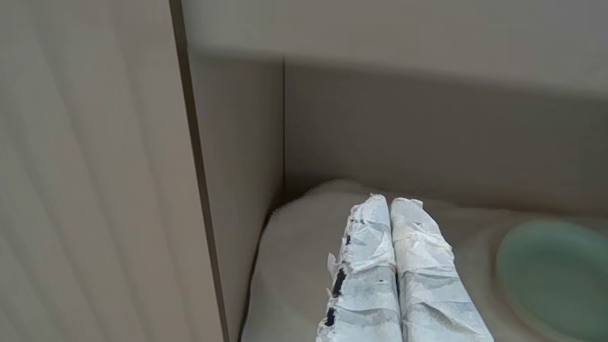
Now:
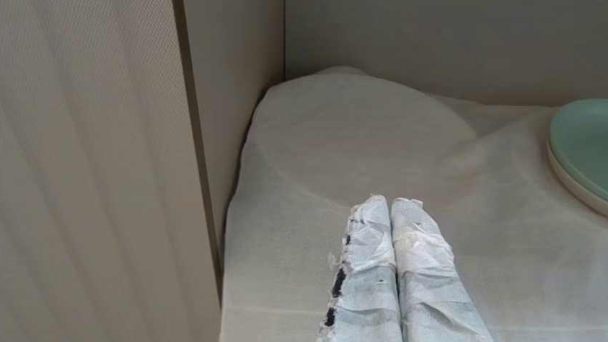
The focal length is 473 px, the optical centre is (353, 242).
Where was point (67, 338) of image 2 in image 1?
out of view
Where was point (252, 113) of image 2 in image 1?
[259, 238]
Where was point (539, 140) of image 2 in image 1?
[491, 257]
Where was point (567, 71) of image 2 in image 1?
[522, 182]
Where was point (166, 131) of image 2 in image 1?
[202, 310]
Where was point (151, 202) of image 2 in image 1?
out of view
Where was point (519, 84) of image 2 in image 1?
[483, 191]
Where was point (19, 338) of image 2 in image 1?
out of view
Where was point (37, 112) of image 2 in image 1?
[111, 297]
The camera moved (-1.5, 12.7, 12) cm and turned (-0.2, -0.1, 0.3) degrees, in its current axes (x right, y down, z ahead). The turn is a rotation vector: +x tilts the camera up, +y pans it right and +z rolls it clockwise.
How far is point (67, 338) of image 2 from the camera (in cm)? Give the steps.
Match in image 1: out of view, so can't triangulate
Depth by eye ≈ 46.1 cm
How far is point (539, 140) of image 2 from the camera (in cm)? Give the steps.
Match in image 1: (491, 257)
Lens distortion: small
Corrected for the turn = (491, 257) rotated by (0.2, 0.1, -0.3) degrees = (492, 255)
Shift in y = 255 - 140 = 115 px
Pixels from centre = 255 - 242 = 13 px
Depth = (focal length · move down - pixels from centre · move ahead) / shift = (473 · 12.7 - 13 · 12) / 115 = (6007.1 - 156) / 115 = 5851.1 / 115 = 50.9 cm
